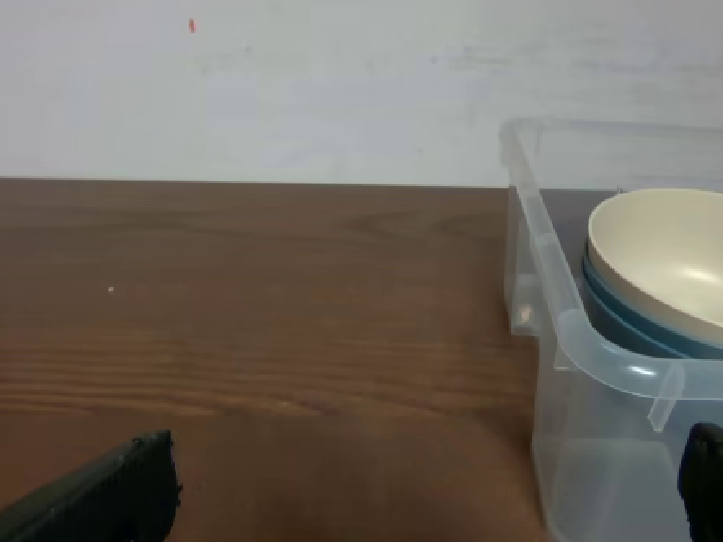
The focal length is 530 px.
Please tell me the depth of the point at (567, 519) as seen from the camera.
Answer:
about 23.8 cm
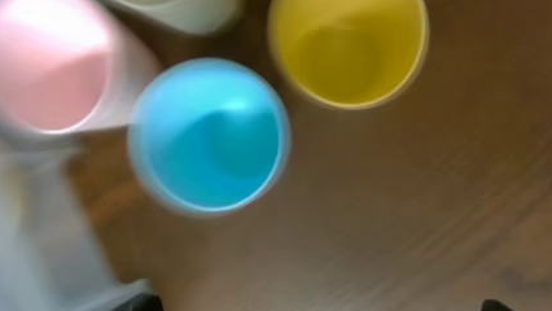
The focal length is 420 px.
Please tell me the depth of the point at (290, 264) as seen from the camera.
Answer:
about 29.1 cm
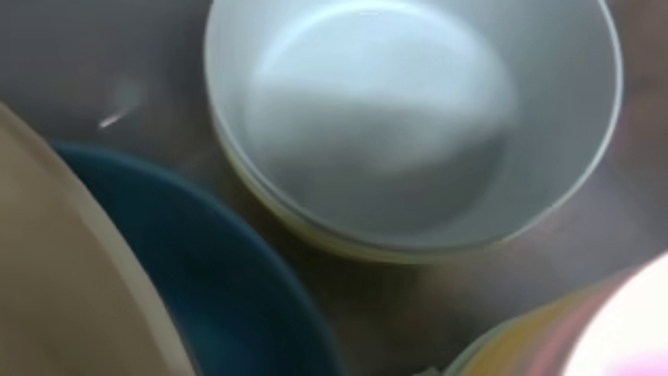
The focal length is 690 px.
Please tell me the depth of the point at (174, 17) as seen from the camera.
Answer:
about 28.8 cm
